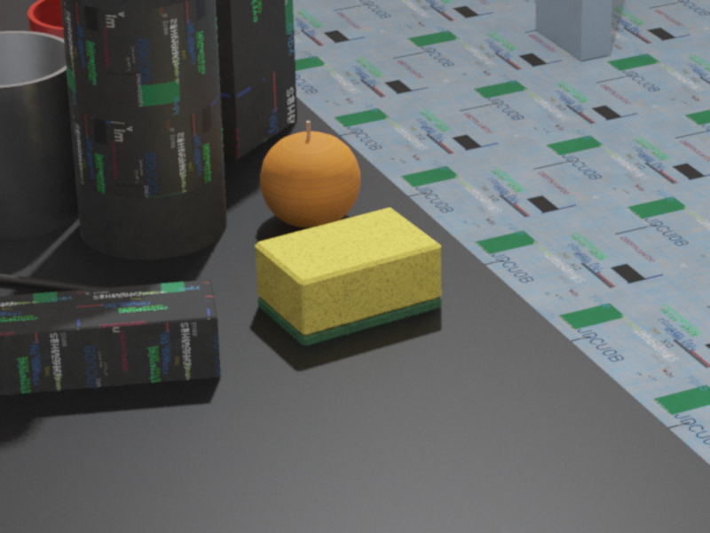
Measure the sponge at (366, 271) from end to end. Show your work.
Actual size ~ 10.5 cm
Edges: (259, 300), (440, 252)
Size in the image = sqrt((440 - 259)**2 + (300 - 252)**2) = 187 px
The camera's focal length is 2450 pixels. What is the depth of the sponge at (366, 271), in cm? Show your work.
Distance = focal length * actual size / size in the image = 2450 * 10.5 / 187 = 137.6 cm
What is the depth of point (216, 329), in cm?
128.9
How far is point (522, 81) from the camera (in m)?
3.816
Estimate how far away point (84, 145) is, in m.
1.413
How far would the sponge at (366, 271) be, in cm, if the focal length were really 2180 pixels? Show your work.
Distance = focal length * actual size / size in the image = 2180 * 10.5 / 187 = 122.4 cm
